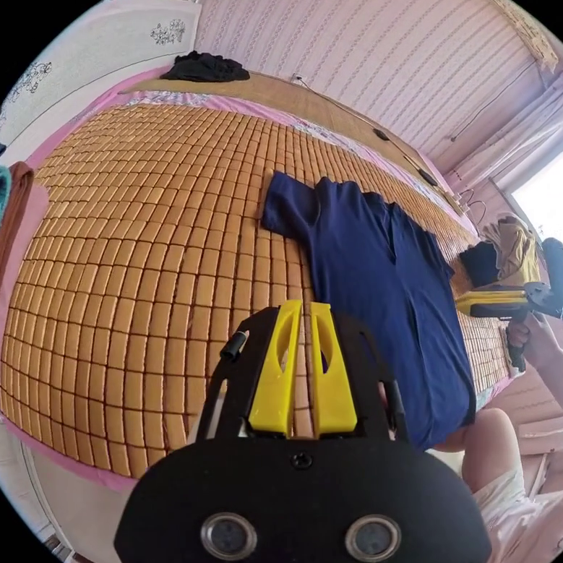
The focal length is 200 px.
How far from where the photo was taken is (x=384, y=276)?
39.0 cm

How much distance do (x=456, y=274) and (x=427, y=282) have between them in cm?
27.4

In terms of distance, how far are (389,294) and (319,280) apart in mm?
163

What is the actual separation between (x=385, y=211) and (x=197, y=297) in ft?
1.79

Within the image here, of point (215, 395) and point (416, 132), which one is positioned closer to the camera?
point (215, 395)

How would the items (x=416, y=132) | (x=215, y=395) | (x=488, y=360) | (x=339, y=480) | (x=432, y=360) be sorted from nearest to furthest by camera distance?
1. (x=339, y=480)
2. (x=215, y=395)
3. (x=432, y=360)
4. (x=488, y=360)
5. (x=416, y=132)

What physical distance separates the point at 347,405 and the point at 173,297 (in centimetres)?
24.6

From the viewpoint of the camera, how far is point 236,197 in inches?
14.15

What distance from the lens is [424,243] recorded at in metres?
0.52

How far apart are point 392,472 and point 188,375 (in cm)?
22.8

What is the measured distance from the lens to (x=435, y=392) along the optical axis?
29.2 cm

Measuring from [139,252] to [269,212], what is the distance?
8.68 inches

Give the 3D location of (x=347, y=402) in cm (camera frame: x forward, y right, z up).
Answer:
(6.0, 2.2, -4.2)

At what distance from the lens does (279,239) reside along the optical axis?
1.127ft

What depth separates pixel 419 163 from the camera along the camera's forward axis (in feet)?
3.79

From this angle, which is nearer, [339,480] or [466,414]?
[339,480]

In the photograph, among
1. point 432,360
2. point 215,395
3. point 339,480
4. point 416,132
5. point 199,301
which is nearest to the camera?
point 339,480

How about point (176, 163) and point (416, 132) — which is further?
point (416, 132)

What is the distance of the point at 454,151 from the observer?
4.577 ft

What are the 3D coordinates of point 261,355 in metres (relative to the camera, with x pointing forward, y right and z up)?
(0.082, -0.009, -0.031)

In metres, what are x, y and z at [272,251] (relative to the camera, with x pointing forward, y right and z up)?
(0.327, -0.016, 0.049)

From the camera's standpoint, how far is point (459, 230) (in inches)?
32.04

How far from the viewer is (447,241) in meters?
0.67
